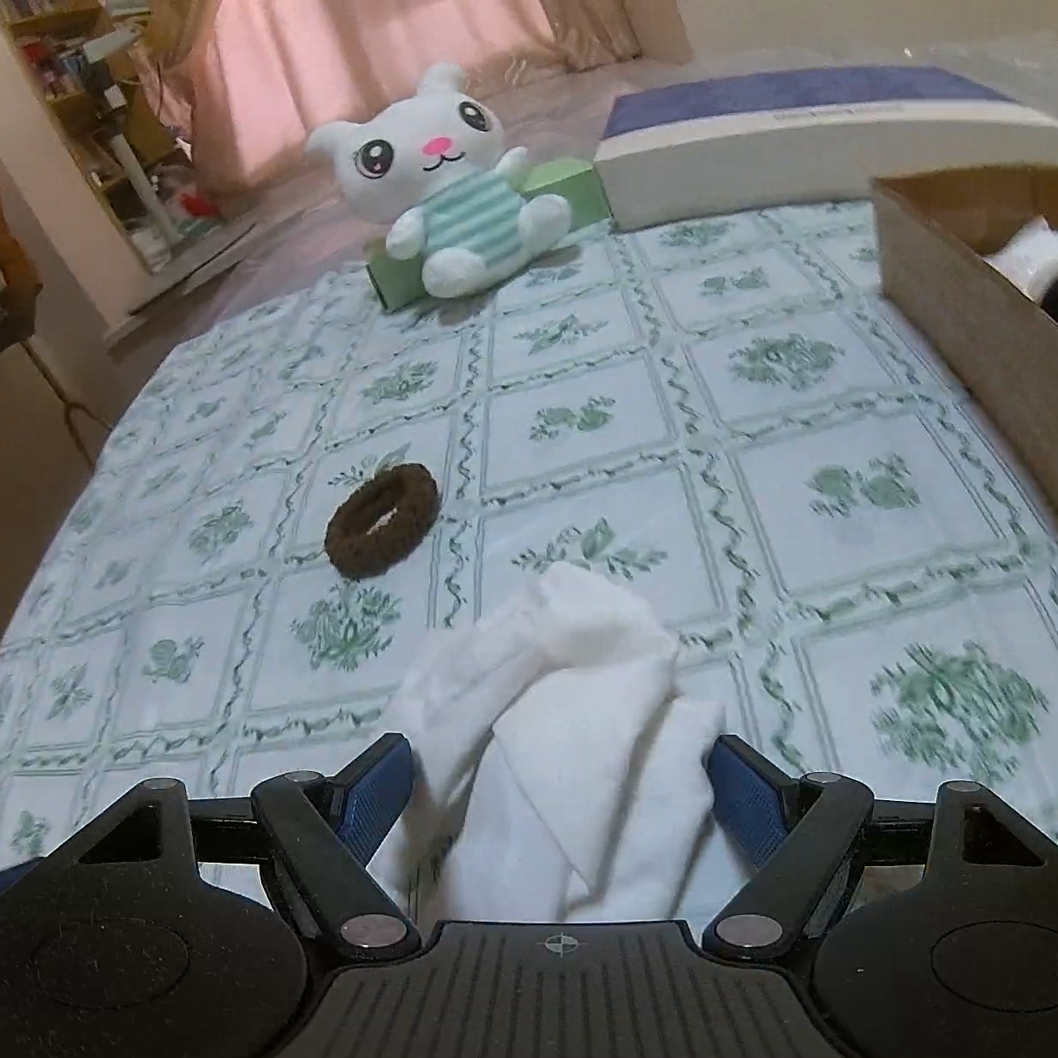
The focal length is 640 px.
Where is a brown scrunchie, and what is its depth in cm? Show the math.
Position in the image: (364, 546)
Edge pixels: (336, 567), (431, 476)
Size in the image = sqrt((431 - 336)^2 + (567 - 476)^2) = 132 px
True size ≈ 5.5 cm
Distance from the camera = focal length * true size / size in the image = 640 * 5.5 / 132 = 26.7 cm
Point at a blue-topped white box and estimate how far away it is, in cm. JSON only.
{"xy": [697, 148], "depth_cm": 34.3}
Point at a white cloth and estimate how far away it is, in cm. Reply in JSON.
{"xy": [559, 748], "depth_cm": 13.8}
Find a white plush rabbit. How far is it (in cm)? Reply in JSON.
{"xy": [431, 168], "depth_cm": 34.1}
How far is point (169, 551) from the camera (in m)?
0.323
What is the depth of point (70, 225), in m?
1.036
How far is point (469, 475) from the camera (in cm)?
27.5
